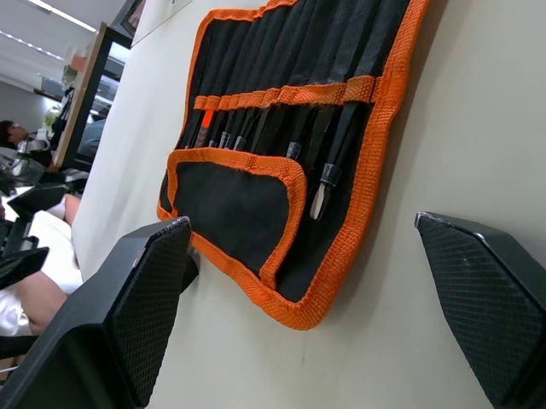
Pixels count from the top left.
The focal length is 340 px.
The image puts the point at (446,364) at a depth of 89 mm.
Between the point at (477,276) and the point at (321,271), the greater distance from the camera belongs to the point at (321,271).
In camera coordinates, the point at (440,128) has a depth of 106 mm.
The camera sees the point at (459,223) at a depth of 81 mm.
The distance between the lens and the point at (528,382) is 61 mm.
